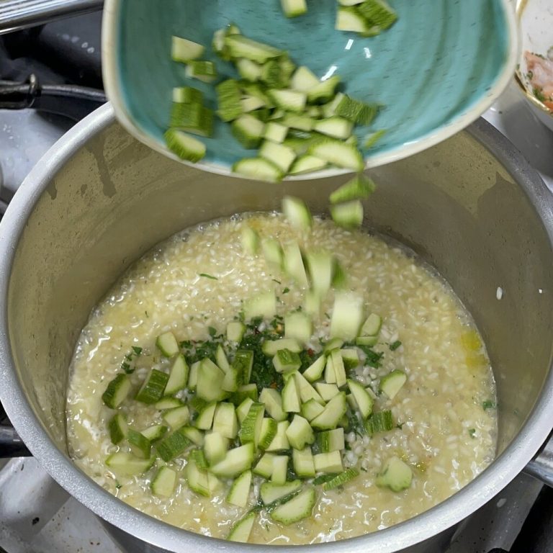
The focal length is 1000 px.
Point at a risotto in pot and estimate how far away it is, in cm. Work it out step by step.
Position in the image: (280, 383)
Edges: (70, 377), (493, 392)
Size in the image = √((493 - 70)² + (392 - 377)²) = 423 px
Physical size ≈ 23.5 cm
Depth = focal length × physical size / size in the image = 1000 × 23.5 / 423 = 55.6 cm
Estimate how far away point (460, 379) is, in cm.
57.0
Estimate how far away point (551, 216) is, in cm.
49.0
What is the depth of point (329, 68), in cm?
46.5
